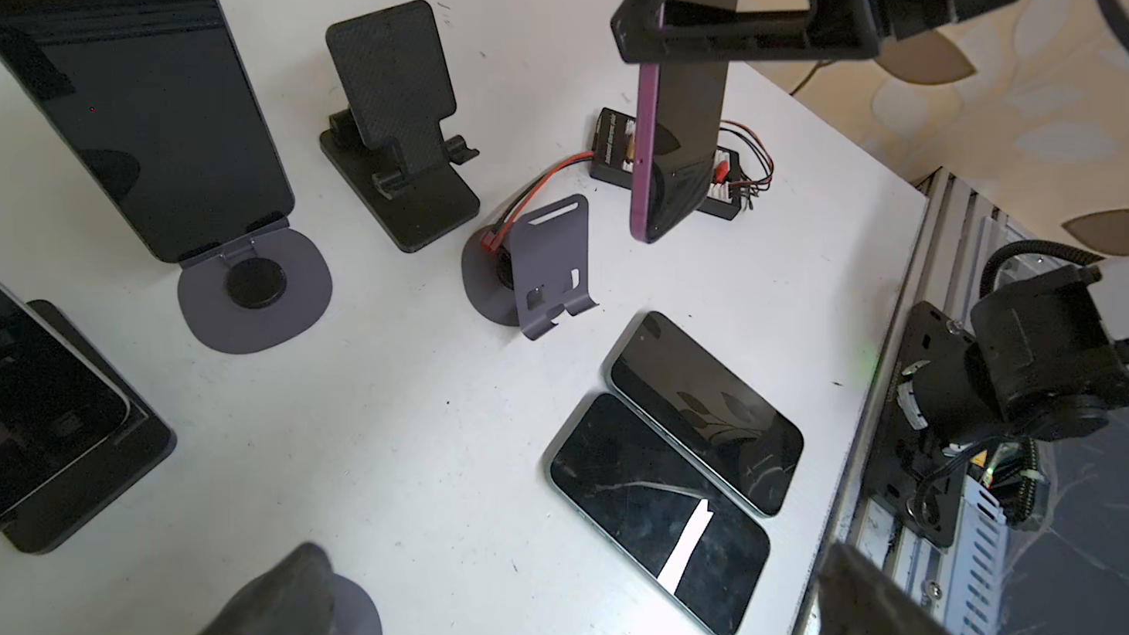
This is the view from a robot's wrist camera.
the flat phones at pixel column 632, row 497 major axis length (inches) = 5.9
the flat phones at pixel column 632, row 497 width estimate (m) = 0.068
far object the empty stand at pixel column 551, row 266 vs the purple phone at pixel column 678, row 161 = empty stand
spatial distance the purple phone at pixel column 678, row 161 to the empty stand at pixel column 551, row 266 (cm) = 13.6
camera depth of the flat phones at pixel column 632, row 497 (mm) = 329
